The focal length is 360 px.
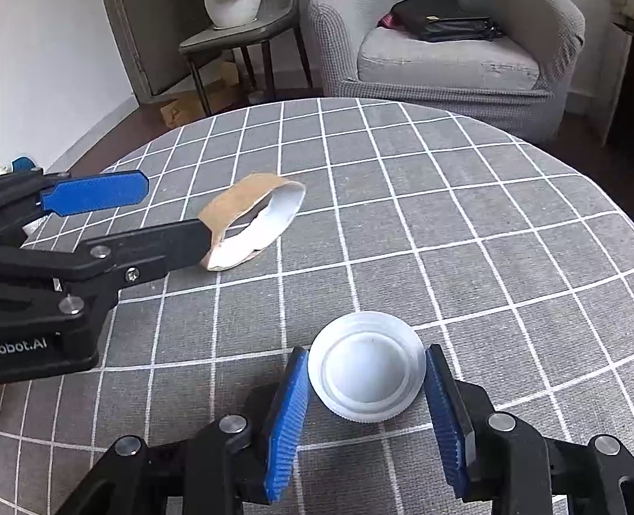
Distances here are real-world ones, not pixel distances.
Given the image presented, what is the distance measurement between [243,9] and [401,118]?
1236 mm

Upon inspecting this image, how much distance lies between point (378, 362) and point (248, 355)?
0.056m

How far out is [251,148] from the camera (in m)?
0.260

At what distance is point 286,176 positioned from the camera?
22.7 cm

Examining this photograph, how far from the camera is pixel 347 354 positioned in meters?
0.123

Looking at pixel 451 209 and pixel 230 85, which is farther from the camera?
pixel 230 85

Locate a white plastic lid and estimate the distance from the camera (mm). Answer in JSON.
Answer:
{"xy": [368, 376], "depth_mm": 119}

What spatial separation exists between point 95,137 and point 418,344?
92.87 inches

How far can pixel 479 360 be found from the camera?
0.407 ft

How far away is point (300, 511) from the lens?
101 millimetres

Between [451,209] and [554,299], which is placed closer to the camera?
[554,299]

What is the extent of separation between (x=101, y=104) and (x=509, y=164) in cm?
237.6

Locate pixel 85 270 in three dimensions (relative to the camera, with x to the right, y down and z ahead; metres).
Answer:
(-0.068, 0.004, 0.091)

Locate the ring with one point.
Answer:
(255, 223)

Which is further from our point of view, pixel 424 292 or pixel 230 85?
pixel 230 85

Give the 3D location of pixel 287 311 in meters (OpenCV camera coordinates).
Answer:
(-0.013, 0.023, 0.158)

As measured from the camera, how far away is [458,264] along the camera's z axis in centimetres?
15.7

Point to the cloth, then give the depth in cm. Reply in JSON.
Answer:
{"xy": [486, 217], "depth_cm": 17.2}

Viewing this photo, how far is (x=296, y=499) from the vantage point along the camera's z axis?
0.104 metres

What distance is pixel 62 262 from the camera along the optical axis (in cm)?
8.8
